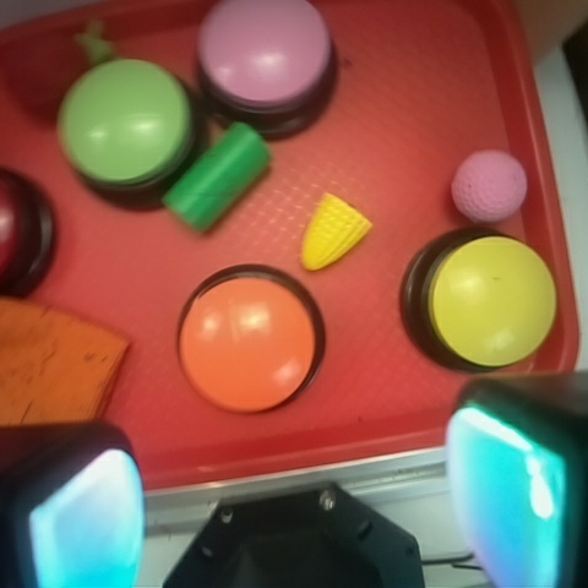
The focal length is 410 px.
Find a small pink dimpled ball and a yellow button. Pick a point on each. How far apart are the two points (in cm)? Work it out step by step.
Small pink dimpled ball: at (490, 180), depth ≈ 21.3 cm
Yellow button: at (493, 297), depth ≈ 21.1 cm
Difference across the image ≈ 6.3 cm
Depth difference = 21.3 - 21.1 = 0.2 cm
Distance = √(difference across the image² + depth difference²) = √(6.3² + 0.2²) = 6.3 cm
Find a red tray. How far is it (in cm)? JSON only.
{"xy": [435, 88], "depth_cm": 24.7}
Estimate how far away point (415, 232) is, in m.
0.25
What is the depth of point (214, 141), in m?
0.24
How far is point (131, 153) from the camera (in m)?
0.22
